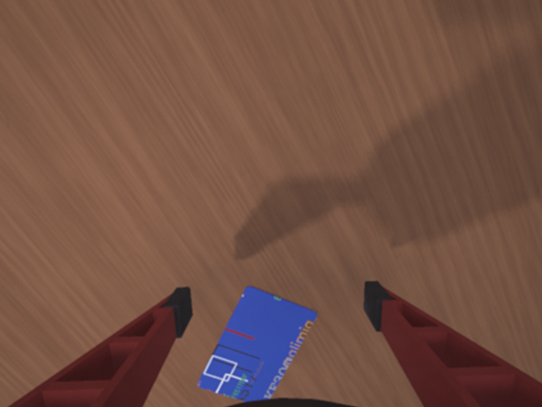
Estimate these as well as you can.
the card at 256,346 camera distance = 18.8 cm
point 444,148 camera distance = 16.6 cm
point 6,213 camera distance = 15.8 cm
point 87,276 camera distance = 17.0 cm
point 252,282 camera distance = 17.8 cm
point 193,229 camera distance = 16.7 cm
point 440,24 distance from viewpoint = 15.1 cm
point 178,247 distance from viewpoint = 16.9 cm
